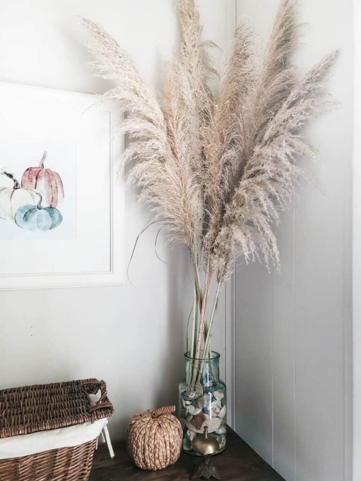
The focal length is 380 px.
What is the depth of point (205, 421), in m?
1.131
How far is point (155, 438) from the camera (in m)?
1.072
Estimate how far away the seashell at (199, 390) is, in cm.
113.9
